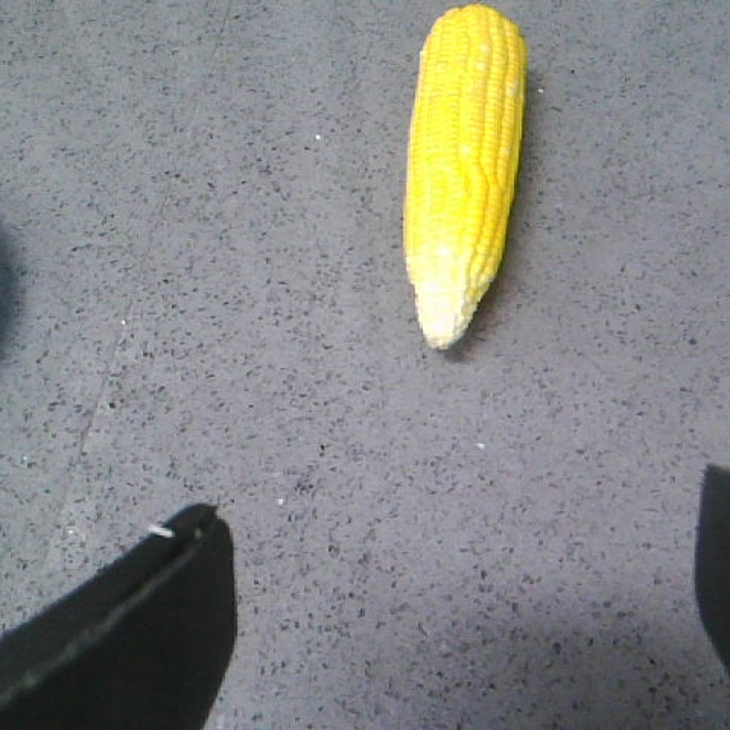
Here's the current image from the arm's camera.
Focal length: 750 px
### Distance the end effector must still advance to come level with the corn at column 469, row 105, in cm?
24.5

